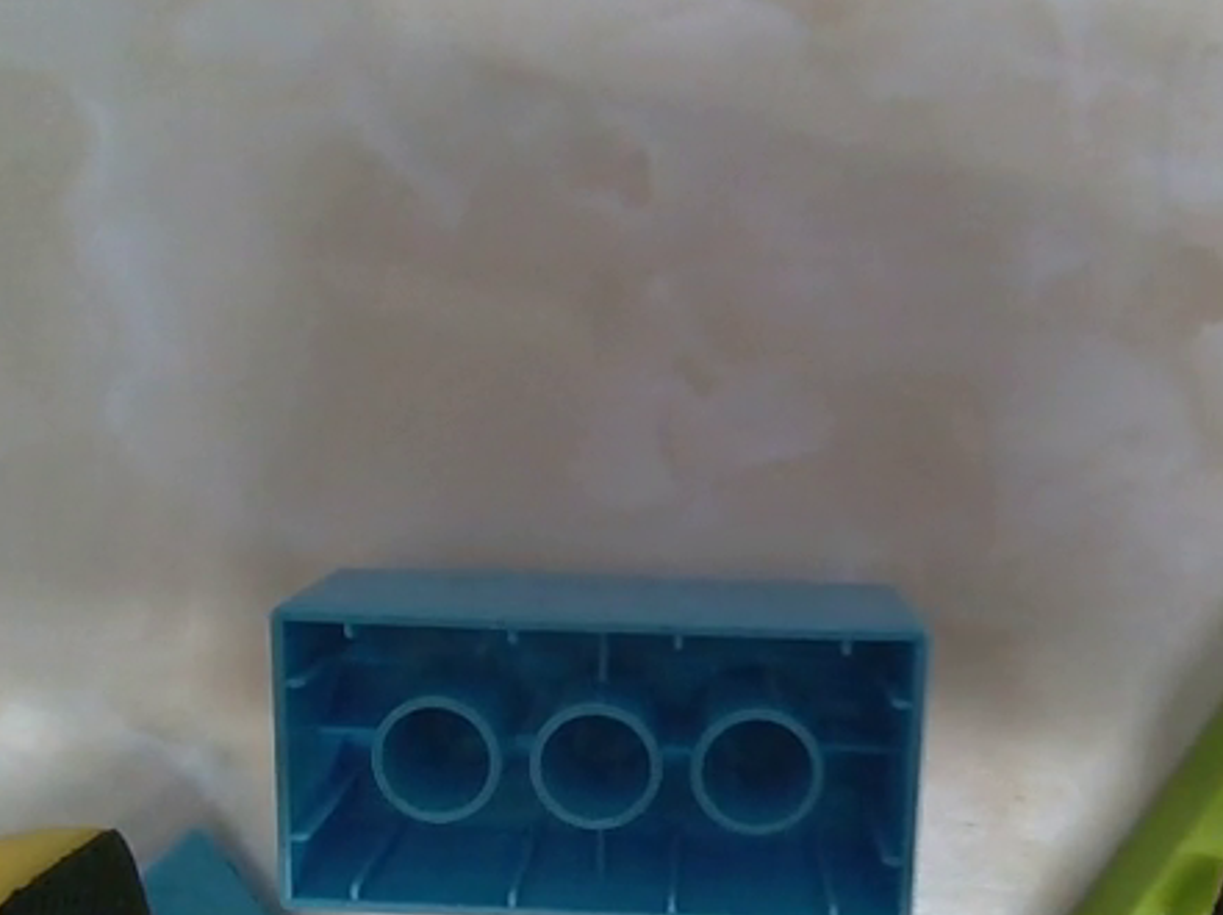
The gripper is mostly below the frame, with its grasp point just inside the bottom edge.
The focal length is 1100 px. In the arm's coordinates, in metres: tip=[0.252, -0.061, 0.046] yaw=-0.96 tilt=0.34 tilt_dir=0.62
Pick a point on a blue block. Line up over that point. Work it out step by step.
Blue block: at (644, 750)
Spot straight below the gripper: (670, 814)
Gap right in the picture: about -0.002 m
Gap up in the picture: about 0.005 m
Picture right, in the arm's axes = (cos(yaw), sin(yaw)) = (cos(-0.96), sin(-0.96)) = (0.574, -0.819)
Picture up, in the arm's axes = (-sin(yaw), cos(yaw)) = (0.819, 0.574)
Move = gap right * picture right + gap up * picture up = -0.002 * (0.574, -0.819) + 0.005 * (0.819, 0.574) = (0.003, 0.005) m
Target = tip + move = (0.252, -0.061) + (0.003, 0.005) = (0.255, -0.056) m
Distance to move = sqrt(0.003^2 + 0.005^2) = 0.006 m
Lined up to begin with (within 0.02 m)? 0.006 < 0.02, so yes
